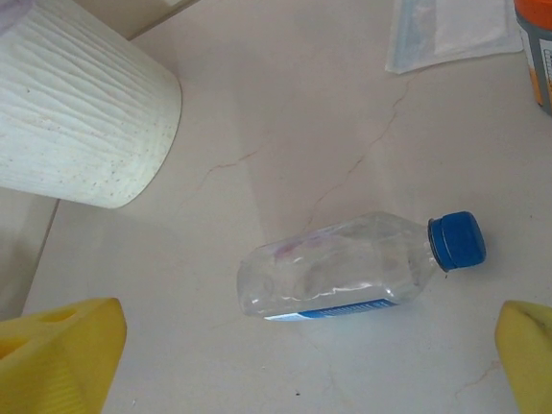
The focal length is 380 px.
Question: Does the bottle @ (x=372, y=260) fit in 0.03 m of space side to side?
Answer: No.

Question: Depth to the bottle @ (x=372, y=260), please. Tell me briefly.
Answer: The estimated depth of the bottle @ (x=372, y=260) from the camera is 0.218 m.

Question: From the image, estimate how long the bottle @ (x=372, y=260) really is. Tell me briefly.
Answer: The span of the bottle @ (x=372, y=260) along its longest direction is 0.160 m.

